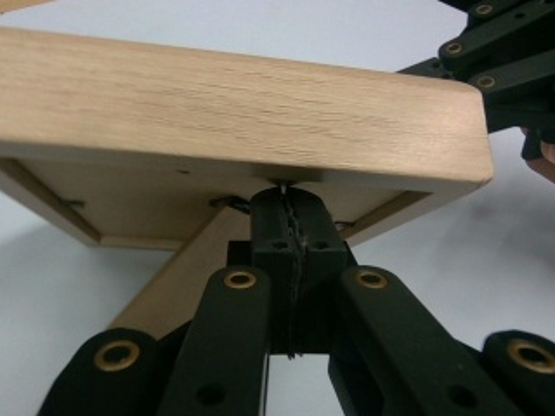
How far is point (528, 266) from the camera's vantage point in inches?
8.88

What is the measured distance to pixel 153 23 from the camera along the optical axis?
12.60 inches

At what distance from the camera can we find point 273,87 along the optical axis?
8.5 cm

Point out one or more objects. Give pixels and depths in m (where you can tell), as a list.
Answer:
- wooden prop leg (179, 281)
- recessed back panel (167, 195): 0.111 m

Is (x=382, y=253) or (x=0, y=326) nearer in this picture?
(x=0, y=326)

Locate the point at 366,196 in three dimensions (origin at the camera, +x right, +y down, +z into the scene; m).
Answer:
(0.027, -0.003, 0.116)

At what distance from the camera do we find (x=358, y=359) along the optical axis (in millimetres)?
70

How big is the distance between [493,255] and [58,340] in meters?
0.23

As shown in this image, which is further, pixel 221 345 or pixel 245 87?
pixel 245 87

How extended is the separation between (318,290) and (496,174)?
248mm

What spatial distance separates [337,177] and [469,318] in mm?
149

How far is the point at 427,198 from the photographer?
0.10 meters

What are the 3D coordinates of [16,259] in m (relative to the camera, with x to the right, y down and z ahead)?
(-0.122, 0.024, 0.166)

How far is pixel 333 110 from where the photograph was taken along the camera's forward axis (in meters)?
0.09

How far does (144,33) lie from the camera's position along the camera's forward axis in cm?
30.7

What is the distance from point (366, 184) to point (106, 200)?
8.6cm

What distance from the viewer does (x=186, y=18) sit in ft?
1.10

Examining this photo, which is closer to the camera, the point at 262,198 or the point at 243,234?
the point at 262,198
